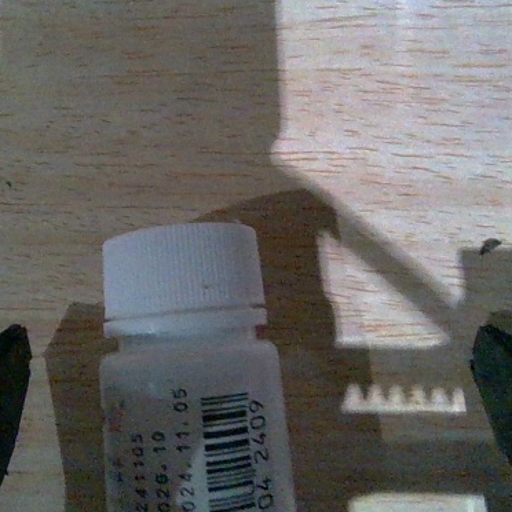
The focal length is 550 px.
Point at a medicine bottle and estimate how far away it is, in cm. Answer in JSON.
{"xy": [198, 472], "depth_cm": 7.5}
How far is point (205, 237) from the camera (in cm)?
8.5
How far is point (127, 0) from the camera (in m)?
0.122
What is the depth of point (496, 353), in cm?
9.5
